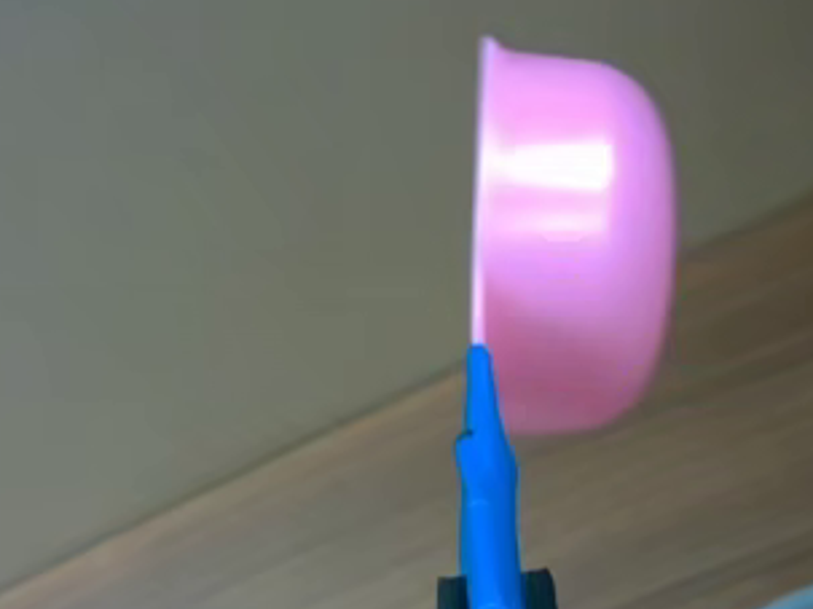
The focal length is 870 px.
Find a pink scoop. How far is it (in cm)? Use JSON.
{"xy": [572, 173], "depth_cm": 13.1}
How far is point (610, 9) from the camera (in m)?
0.487
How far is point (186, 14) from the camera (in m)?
0.436
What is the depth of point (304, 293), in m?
0.573
